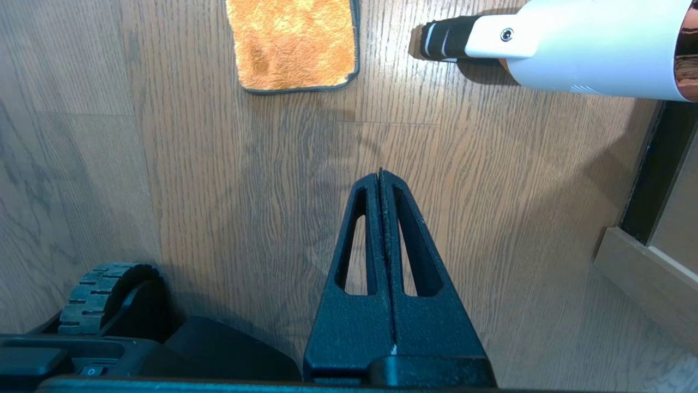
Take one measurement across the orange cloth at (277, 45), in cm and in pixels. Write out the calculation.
True size: about 13.9 cm
Edges: (234, 45), (356, 45)
Size in the image = 356 - 234 = 122 px
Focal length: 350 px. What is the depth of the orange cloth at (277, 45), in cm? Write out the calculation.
Depth = focal length * true size / size in the image = 350 * 13.9 / 122 = 39.9 cm
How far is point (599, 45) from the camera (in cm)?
21.9
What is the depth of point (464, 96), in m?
0.412
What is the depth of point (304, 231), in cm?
48.2
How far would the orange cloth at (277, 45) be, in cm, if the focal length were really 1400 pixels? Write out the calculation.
Depth = focal length * true size / size in the image = 1400 * 13.9 / 122 = 159.5 cm
